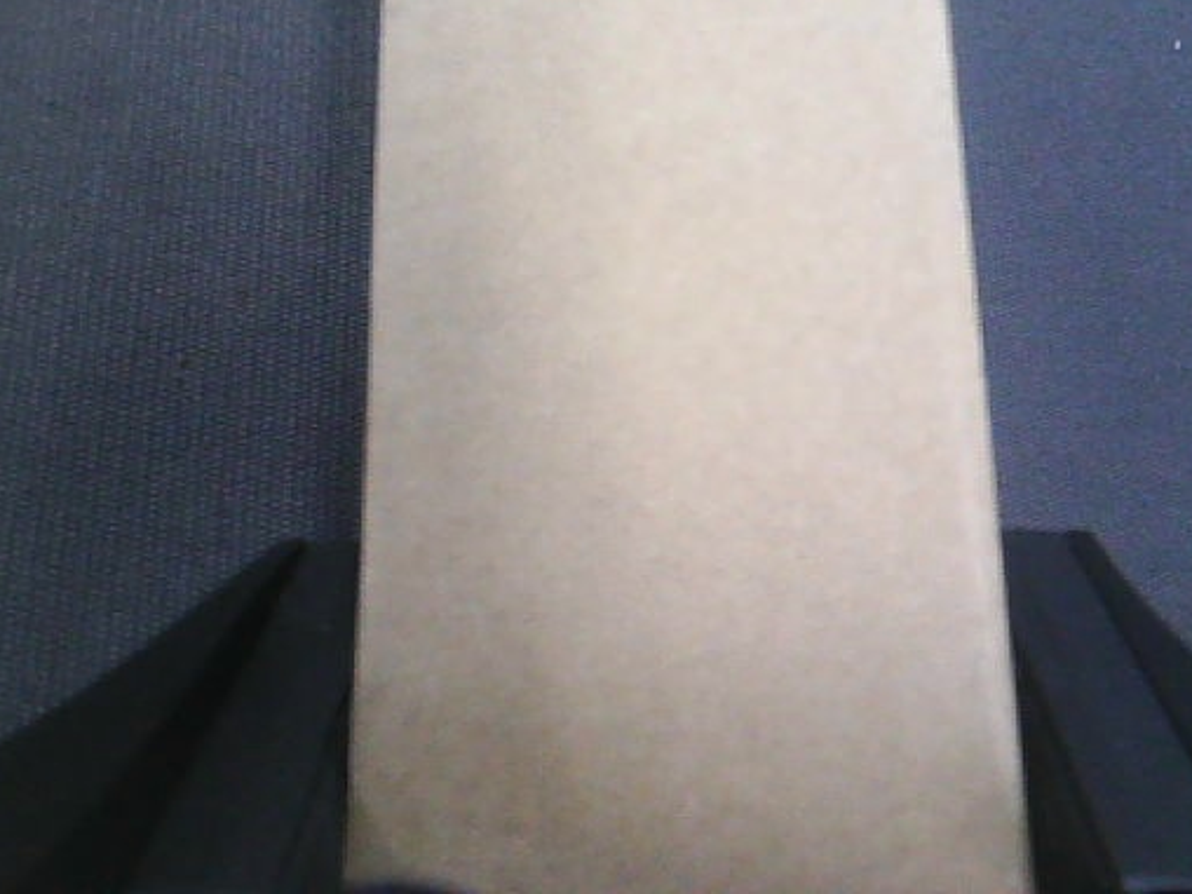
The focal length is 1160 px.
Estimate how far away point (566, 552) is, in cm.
8.4
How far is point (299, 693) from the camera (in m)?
0.082
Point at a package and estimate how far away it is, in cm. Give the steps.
Pixel: (672, 334)
Opposite edges: (371, 330), (979, 330)
Apparent size = 979 - 371 = 608 px
Physical size ≈ 4.7 cm
Distance = focal length · physical size / apparent size = 1160 · 4.7 / 608 = 9.0 cm
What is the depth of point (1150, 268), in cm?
32.7
